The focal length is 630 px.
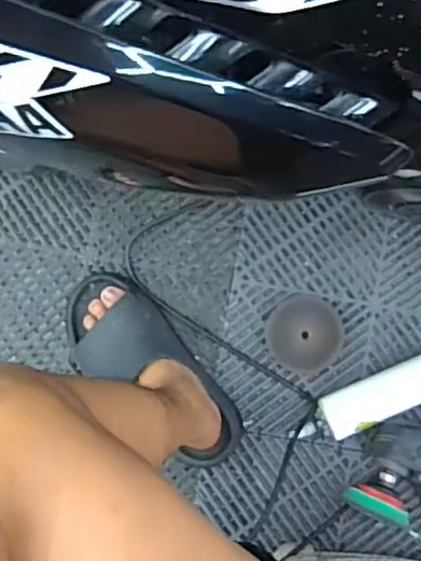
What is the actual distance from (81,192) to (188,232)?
160 mm

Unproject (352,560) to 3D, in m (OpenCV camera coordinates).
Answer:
(0.174, 0.342, 0.746)

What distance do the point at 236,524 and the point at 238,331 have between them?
256 millimetres

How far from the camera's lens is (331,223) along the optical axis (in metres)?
0.86

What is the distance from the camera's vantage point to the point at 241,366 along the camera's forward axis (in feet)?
2.77

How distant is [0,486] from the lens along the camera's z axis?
0.33m

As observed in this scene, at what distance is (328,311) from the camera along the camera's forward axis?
82.2 cm

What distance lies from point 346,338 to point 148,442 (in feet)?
1.34

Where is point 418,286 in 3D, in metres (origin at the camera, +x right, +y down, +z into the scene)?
(0.287, 0.010, 0.850)

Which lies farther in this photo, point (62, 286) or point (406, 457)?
point (62, 286)

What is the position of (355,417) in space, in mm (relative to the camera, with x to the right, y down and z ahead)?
(188, 177, 796)

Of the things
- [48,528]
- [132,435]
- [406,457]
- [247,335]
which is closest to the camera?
[48,528]

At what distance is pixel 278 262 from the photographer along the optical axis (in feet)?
2.83

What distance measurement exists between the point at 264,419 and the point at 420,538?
0.843 ft

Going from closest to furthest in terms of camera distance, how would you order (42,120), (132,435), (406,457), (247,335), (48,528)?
(42,120)
(48,528)
(132,435)
(406,457)
(247,335)

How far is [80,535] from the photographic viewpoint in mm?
344

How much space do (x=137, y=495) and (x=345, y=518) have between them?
0.52m

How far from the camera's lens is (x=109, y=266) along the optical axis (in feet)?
2.90

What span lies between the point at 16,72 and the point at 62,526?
0.23m

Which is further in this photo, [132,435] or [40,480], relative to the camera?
[132,435]

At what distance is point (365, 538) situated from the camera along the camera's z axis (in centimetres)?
80.9

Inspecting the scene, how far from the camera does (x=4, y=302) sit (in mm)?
892

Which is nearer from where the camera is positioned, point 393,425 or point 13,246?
point 393,425
